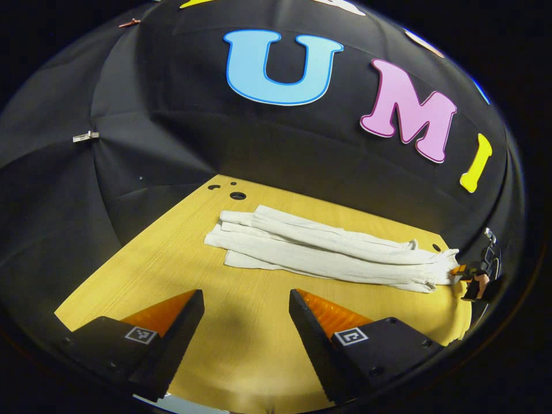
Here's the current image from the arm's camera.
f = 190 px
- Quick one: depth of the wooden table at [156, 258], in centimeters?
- Looks like 27.3 centimeters.
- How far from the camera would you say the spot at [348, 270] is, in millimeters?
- Maybe 363 millimeters.
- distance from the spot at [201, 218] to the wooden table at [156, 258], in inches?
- The distance is about 6.8 inches.
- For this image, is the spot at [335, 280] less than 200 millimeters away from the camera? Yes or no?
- No
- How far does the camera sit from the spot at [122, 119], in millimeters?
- 404 millimeters or so.
